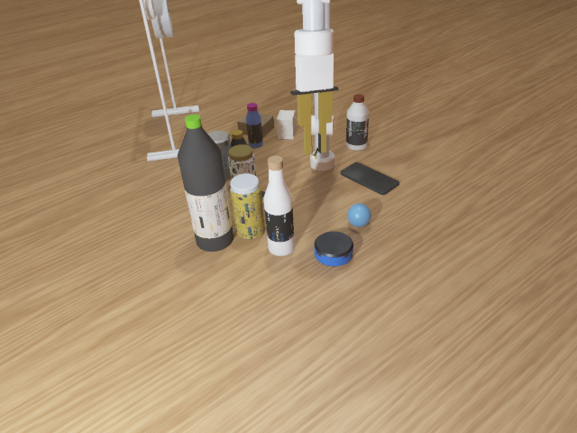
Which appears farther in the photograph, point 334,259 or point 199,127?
point 334,259

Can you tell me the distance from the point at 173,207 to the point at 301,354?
55.5cm

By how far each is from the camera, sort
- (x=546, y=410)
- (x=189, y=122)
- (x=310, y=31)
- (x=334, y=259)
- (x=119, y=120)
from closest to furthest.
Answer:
(x=546, y=410)
(x=310, y=31)
(x=189, y=122)
(x=334, y=259)
(x=119, y=120)

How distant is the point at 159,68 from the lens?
201.5cm

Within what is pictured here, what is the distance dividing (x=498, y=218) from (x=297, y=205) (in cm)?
48.1

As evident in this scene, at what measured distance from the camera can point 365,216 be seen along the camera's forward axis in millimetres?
1104

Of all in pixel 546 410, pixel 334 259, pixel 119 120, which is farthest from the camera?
pixel 119 120

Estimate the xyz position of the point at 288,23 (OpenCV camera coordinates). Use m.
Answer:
(0.002, -0.963, 2.412)

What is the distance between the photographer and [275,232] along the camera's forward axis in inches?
40.64

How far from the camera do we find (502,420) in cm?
75.2

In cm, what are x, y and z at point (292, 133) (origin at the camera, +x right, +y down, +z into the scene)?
(1.2, -25.4, 147.0)

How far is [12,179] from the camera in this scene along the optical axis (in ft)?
4.51

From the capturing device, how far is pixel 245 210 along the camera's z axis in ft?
3.49

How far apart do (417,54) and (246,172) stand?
114.4 centimetres

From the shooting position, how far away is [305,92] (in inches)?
35.75

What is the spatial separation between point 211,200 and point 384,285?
39.9cm

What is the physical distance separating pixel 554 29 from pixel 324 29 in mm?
1797

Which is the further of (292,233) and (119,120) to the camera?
(119,120)

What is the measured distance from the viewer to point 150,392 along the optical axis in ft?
2.69

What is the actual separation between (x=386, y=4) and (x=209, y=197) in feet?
6.75

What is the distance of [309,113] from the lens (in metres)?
0.93

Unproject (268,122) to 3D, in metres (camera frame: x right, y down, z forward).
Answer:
(-0.063, -0.294, 1.503)

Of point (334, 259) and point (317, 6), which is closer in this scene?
point (317, 6)
